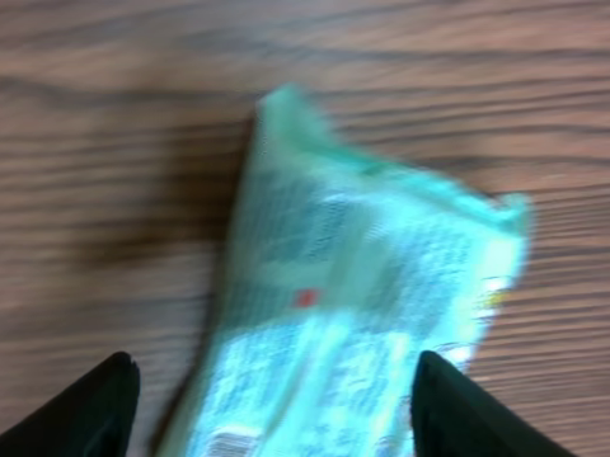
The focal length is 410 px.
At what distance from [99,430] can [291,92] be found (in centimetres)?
9.5

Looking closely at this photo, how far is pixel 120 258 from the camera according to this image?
0.119 meters

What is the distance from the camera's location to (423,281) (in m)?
0.106

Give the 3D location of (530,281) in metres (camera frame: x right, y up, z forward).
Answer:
(0.075, -0.018, 0.144)

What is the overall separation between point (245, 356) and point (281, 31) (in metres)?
0.089

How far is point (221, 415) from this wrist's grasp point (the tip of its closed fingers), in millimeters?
29

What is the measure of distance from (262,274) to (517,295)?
9.2 cm

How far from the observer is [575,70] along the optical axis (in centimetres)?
13.0

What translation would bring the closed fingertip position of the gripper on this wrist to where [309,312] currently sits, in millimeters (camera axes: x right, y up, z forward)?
(10, 12, 12)

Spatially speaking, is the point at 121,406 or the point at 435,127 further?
the point at 435,127

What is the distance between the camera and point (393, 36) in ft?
0.389

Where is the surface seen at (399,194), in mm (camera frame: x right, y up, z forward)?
(22, 8, 101)

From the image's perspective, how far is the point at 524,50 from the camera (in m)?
0.126

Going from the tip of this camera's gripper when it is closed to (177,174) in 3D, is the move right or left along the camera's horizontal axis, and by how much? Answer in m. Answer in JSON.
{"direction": "left", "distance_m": 0.027}

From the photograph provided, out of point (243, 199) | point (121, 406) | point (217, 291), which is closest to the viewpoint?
point (121, 406)

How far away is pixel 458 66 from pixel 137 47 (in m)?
0.091

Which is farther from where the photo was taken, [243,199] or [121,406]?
[243,199]

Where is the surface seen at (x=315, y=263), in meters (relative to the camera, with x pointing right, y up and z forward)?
(0.002, -0.009, 0.103)

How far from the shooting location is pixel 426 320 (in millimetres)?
110

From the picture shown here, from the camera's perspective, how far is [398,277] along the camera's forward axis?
10.6 cm

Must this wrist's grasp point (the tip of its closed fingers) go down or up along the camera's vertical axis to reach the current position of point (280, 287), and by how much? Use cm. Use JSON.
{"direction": "up", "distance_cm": 1.9}

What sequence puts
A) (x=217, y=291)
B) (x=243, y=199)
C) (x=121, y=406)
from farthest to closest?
(x=217, y=291) > (x=243, y=199) > (x=121, y=406)

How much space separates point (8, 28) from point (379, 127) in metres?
0.104

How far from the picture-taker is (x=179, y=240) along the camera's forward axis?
0.121 metres

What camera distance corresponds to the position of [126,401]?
0.087m
